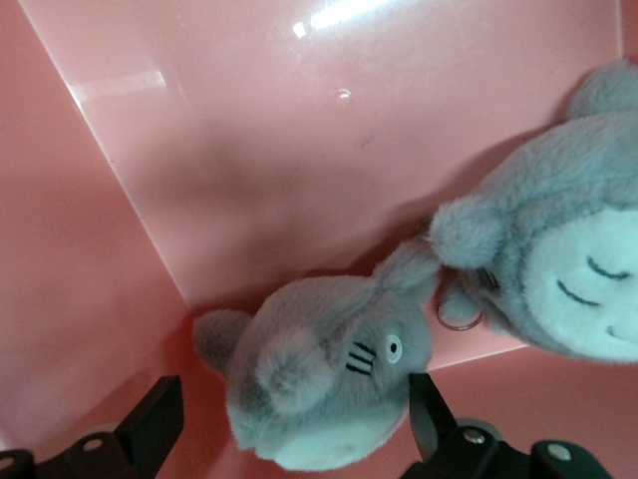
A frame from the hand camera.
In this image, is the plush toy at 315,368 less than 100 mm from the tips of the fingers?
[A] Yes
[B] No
A
